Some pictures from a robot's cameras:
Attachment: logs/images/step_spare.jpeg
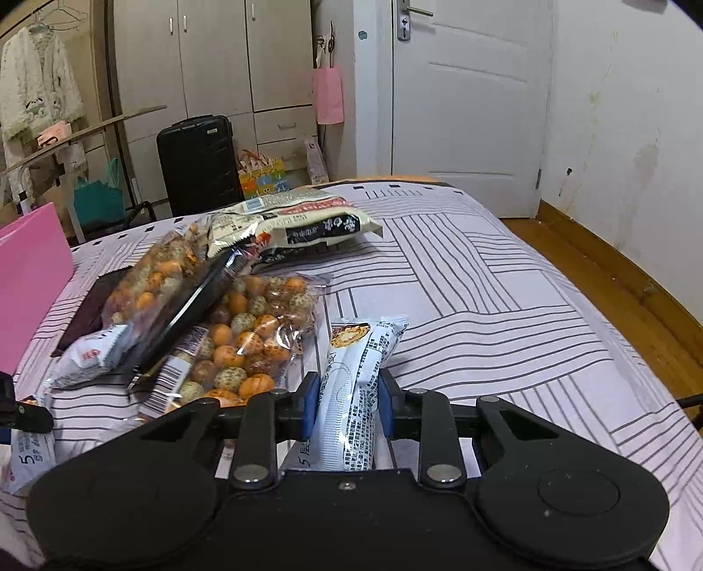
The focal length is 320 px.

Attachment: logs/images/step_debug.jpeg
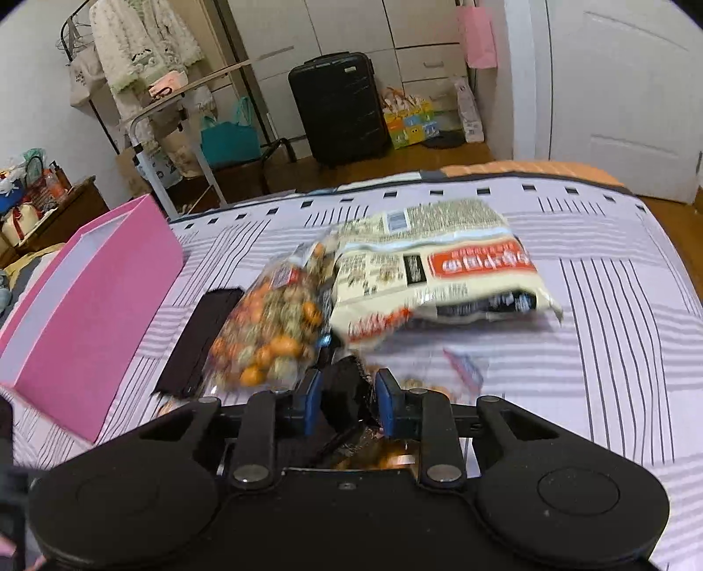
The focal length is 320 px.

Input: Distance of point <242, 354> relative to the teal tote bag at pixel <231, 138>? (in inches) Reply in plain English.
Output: roughly 55.4 in
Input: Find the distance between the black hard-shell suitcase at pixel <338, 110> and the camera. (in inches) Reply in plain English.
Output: 48.7 in.
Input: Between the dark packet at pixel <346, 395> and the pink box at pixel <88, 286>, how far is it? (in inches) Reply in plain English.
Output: Roughly 11.2 in in a straight line.
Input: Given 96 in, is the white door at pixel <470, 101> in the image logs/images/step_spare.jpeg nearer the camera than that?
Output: yes
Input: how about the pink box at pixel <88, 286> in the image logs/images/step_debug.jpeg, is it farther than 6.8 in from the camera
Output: yes
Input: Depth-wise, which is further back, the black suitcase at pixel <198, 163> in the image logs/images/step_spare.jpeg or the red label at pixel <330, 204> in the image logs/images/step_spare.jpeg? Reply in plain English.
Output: The black suitcase, I'd say.
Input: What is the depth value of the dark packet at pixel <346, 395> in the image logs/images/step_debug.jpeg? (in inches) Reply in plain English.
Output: It's 5.2 in away.
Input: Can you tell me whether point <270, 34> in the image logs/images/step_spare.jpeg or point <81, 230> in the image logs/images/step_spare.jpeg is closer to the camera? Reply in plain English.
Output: Point <81, 230> in the image logs/images/step_spare.jpeg, it seems.
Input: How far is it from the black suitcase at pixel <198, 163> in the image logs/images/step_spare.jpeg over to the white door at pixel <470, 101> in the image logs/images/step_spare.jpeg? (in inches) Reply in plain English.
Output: Looks like 47.7 in.
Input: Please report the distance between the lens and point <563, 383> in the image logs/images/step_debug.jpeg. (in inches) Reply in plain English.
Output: Close to 6.8 in.
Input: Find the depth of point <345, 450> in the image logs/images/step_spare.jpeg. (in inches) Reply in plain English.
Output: That's 4.7 in.
